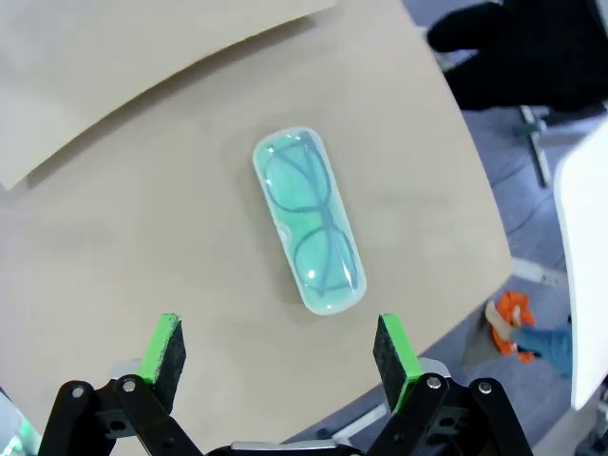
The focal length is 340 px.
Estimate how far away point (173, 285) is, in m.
0.284
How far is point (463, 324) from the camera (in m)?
1.509
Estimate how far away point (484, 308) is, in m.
1.531
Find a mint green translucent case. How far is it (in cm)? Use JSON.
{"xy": [292, 166], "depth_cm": 27.3}
